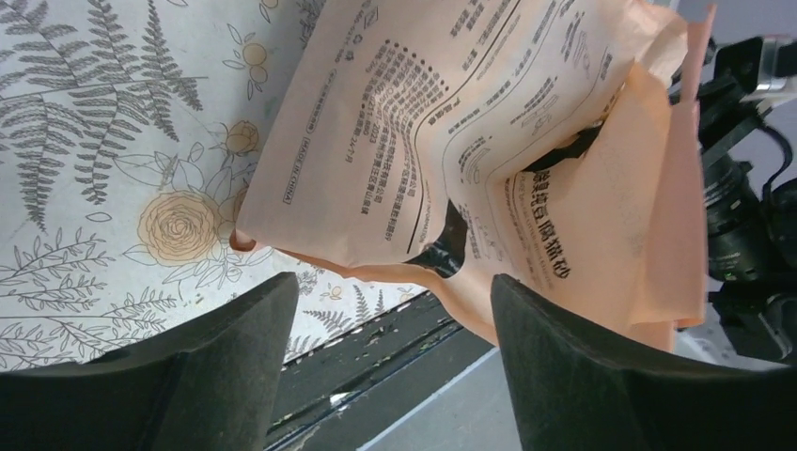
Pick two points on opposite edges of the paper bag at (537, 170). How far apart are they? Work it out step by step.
True span ≈ 20.3 cm
Edges: (260, 161), (700, 176)
Apparent span = √((700 - 260)² + (176 - 161)²) = 440 px
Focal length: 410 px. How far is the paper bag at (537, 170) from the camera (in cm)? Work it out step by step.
Depth = focal length · true span / apparent span = 410 · 20.3 / 440 = 18.9 cm
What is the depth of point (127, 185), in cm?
18.9
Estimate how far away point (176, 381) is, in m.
0.069
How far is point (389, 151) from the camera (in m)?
0.173
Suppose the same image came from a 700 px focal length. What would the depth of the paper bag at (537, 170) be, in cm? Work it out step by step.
Depth = focal length · true span / apparent span = 700 · 20.3 / 440 = 32.3 cm
